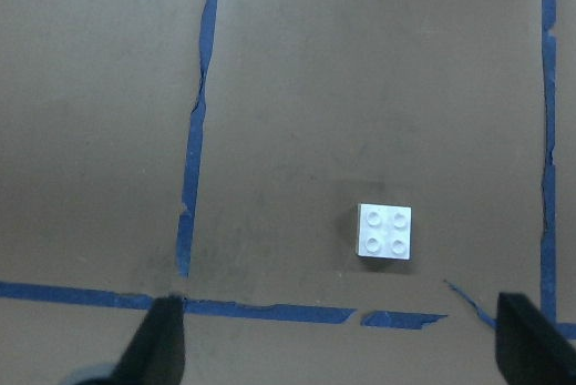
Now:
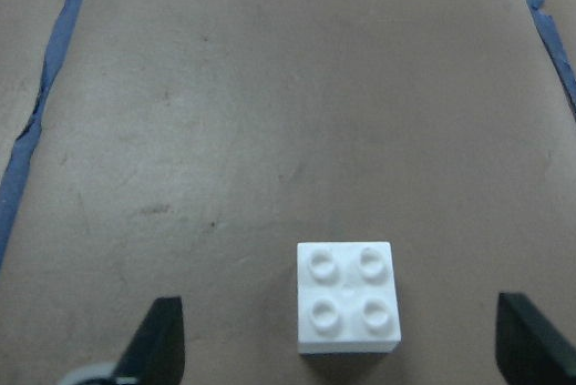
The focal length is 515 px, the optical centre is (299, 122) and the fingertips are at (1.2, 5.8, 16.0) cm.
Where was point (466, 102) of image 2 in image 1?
[476, 107]
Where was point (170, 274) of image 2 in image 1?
[289, 206]
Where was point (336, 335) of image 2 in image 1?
[377, 254]
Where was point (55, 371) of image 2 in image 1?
[234, 250]
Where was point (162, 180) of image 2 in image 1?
[281, 147]
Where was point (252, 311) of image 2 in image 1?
[332, 229]
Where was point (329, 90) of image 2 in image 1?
[387, 89]
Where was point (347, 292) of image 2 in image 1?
[385, 233]
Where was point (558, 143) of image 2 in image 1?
[527, 143]
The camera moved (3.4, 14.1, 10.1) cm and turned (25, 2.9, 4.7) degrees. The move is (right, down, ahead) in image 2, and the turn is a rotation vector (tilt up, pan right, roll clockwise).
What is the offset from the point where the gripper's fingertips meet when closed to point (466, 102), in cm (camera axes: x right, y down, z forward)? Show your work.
Match in image 1: (476, 107)
Lens distortion: small
Corrected for the turn = (476, 107) rotated by (-25, -2.9, -4.7) degrees = (468, 327)
Parallax in y = 327 − 102 = 225 px
Pixels from centre = 327 − 122 = 205 px
Depth = (focal length × move down − pixels from centre × move ahead) / parallax = (515 × 14.1 − 205 × 10.1) / 225 = (7261.5 − 2070.5) / 225 = 5191 / 225 = 23.1 cm
Right of the camera = (x − centre x) × depth / focal length = (466 − 299) × 23.1 / 515 = 7.5 cm
Down from the camera = (y − centre y) × depth / focal length = (102 − 122) × 23.1 / 515 = -0.9 cm
Offset = (right, down, depth) − fingertips = (7.5, -0.9, 23.1) − (1.2, 5.8, 16.0) = (6.3, -6.7, 7.1) cm
Between the fingers? no
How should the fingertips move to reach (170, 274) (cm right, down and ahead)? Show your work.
Match in image 1: (289, 206)
Lens distortion: small
Corrected for the turn = (289, 206) rotated by (-25, -2.9, -4.7) degrees = (277, 475)
Parallax in y = 475 − 274 = 201 px
Pixels from centre = 475 − 122 = 353 px
Depth = (focal length × move down − pixels from centre × move ahead) / parallax = (515 × 14.1 − 353 × 10.1) / 201 = (7261.5 − 3565.3) / 201 = 3696.2 / 201 = 18.4 cm
Right of the camera = (x − centre x) × depth / focal length = (170 − 299) × 18.4 / 515 = -4.6 cm
Down from the camera = (y − centre y) × depth / focal length = (274 − 122) × 18.4 / 515 = 5.4 cm
Offset = (right, down, depth) − fingertips = (-4.6, 5.4, 18.4) − (1.2, 5.8, 16.0) = (-5.8, -0.4, 2.4) cm
Between the fingers? no
